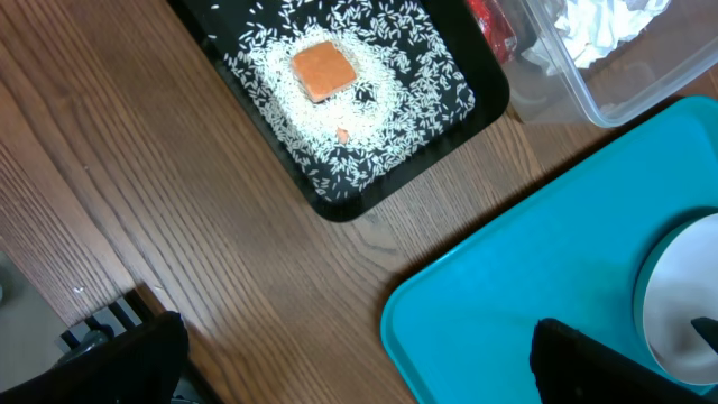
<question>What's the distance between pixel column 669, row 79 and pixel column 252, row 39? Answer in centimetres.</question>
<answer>31.1 cm</answer>
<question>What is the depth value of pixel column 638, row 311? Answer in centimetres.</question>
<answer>37.5 cm</answer>
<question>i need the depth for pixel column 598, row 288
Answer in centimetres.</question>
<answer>37.5 cm</answer>
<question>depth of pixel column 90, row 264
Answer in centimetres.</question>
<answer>29.0 cm</answer>
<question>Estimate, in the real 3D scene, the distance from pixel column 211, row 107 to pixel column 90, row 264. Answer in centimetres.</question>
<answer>16.0 cm</answer>
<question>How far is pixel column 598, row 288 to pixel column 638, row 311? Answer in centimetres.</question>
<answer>4.9 cm</answer>
